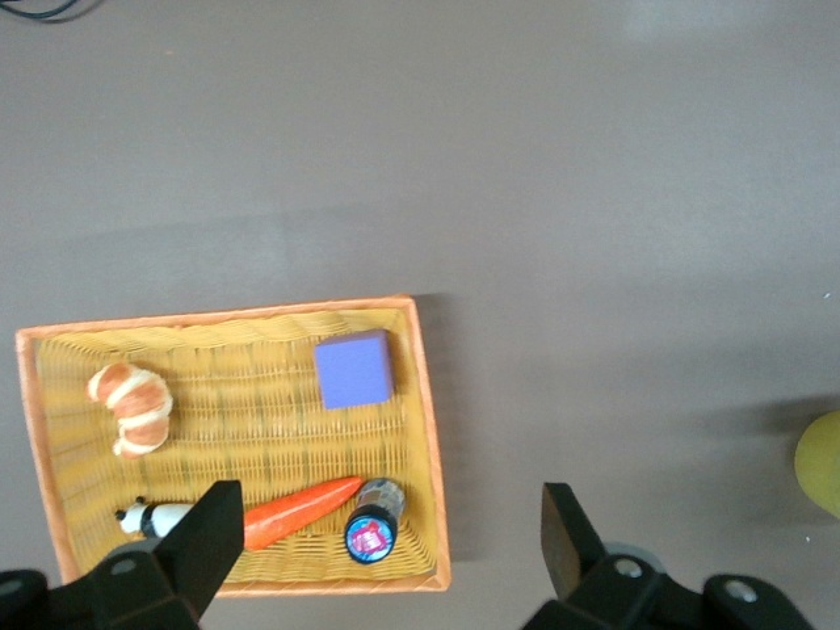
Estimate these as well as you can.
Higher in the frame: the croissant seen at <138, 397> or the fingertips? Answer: In the frame, the croissant seen at <138, 397> appears higher than the fingertips.
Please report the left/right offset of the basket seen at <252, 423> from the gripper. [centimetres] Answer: About 17.3 centimetres left.
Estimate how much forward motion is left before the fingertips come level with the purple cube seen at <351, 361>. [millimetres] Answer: That'd be 299 millimetres.
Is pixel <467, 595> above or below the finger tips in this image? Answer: Pixel <467, 595> appears below the finger tips in the image.
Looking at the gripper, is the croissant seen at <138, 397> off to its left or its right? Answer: It's left for the croissant seen at <138, 397>.
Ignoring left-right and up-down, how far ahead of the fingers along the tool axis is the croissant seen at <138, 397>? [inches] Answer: 13.1 inches along the approach axis.
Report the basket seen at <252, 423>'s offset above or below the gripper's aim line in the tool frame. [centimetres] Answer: The gripper's vertical error to the basket seen at <252, 423>, expressed in its own frame, is 8.0 centimetres down.
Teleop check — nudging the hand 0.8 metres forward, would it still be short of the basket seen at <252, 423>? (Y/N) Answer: N
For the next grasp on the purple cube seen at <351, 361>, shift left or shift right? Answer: The purple cube seen at <351, 361>? left.
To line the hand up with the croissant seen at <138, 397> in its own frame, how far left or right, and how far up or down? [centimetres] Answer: Move the gripper 27.2 centimetres left and 4.2 centimetres down.
